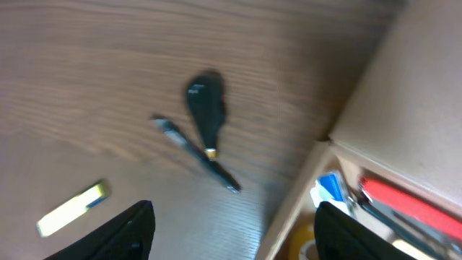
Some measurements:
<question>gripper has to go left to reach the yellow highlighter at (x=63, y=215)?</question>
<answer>Yes</answer>
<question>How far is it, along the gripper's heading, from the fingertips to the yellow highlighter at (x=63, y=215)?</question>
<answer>6.2 inches</answer>
